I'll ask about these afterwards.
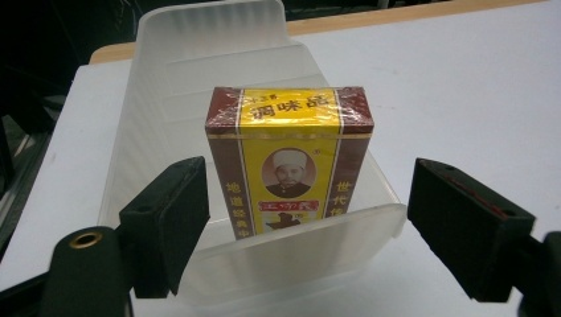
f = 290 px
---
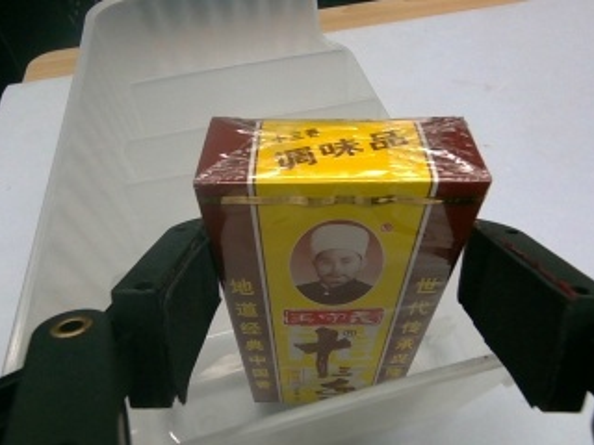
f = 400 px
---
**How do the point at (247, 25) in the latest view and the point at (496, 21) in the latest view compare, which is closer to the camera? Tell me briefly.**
The point at (247, 25) in the latest view, I think.

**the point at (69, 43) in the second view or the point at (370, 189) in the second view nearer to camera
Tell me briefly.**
The point at (370, 189) in the second view is nearer.

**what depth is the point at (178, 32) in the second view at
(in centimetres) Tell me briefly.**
23.7 centimetres, roughly.

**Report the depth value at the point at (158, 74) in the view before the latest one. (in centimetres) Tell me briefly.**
22.8 centimetres.

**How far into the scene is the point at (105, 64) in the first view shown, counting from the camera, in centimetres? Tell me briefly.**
Approximately 36.2 centimetres.

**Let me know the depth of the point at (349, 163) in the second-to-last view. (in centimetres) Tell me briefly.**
About 11.4 centimetres.

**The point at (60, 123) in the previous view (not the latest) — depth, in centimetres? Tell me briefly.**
28.7 centimetres, roughly.

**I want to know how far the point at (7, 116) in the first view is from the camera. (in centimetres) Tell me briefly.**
Roughly 116.7 centimetres.

